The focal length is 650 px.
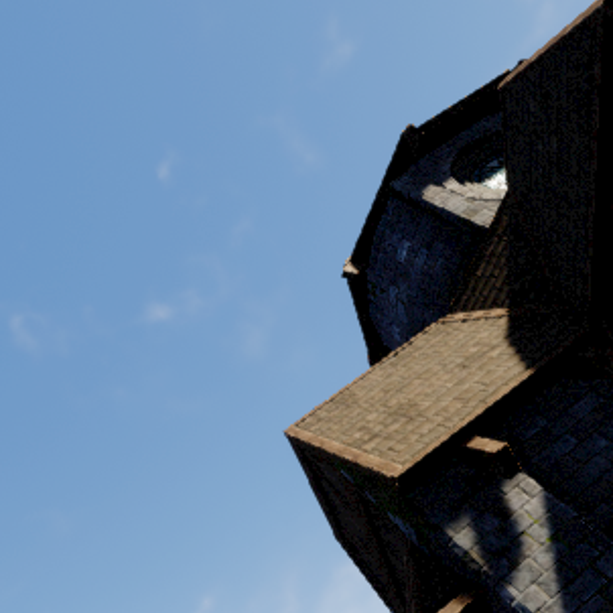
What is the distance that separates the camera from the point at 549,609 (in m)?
4.75

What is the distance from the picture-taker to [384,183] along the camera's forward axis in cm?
1209

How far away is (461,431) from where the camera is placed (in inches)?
232

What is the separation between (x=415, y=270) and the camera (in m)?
11.6

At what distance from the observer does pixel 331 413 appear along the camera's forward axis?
8896mm

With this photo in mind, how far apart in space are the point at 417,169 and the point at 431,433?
23.5 ft

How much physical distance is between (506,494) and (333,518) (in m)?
5.08

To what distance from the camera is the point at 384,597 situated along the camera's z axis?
10.5 metres

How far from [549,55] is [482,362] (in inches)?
121

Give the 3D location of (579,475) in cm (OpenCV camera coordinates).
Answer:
(256, 160, 581)

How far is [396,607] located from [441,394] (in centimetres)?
471

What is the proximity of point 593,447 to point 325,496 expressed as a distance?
15.8 feet

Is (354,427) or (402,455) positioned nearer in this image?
(402,455)

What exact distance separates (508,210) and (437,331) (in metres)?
1.98

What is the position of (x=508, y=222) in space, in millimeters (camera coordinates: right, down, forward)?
(2914, -1103, 9544)

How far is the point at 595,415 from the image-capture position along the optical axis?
20.6 feet

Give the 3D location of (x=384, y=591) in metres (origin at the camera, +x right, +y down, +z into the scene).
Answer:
(1.36, 4.85, 10.29)

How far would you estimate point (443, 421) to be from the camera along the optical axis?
640 centimetres

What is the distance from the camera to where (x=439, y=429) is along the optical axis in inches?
245
